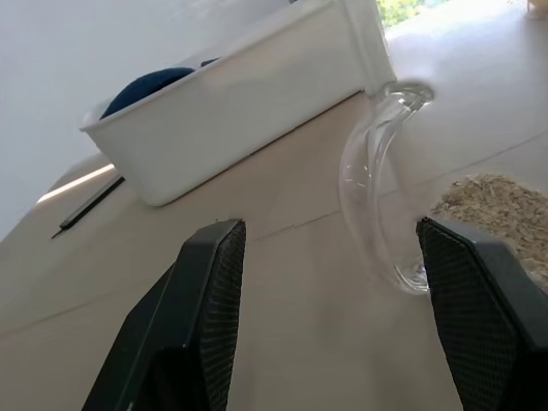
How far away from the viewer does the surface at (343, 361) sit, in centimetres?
13.9cm.
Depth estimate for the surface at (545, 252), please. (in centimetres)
12.7cm.
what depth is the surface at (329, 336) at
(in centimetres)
15.1cm.
